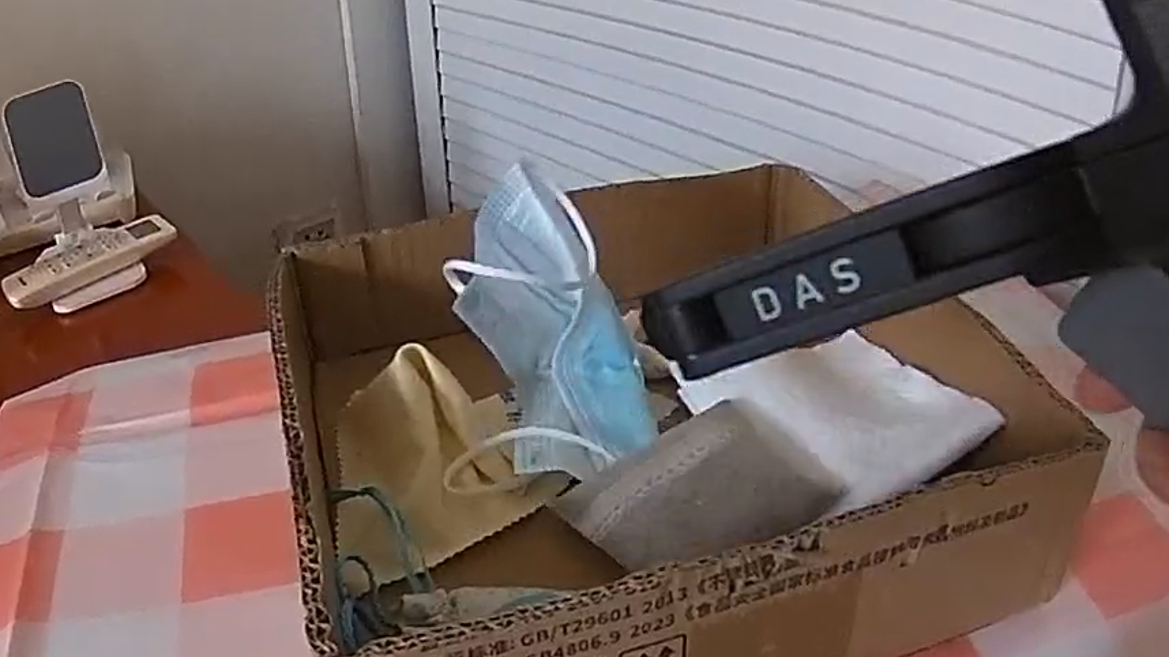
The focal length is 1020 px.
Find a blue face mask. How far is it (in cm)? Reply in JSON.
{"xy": [537, 306], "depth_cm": 38.3}
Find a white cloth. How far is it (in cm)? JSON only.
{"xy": [878, 423], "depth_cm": 37.5}
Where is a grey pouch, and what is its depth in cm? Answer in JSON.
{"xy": [726, 477], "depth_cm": 35.2}
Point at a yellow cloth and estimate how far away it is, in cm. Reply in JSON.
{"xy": [416, 416], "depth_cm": 37.7}
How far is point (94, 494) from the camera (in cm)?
42.4
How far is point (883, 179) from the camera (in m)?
0.626
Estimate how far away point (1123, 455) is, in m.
0.402
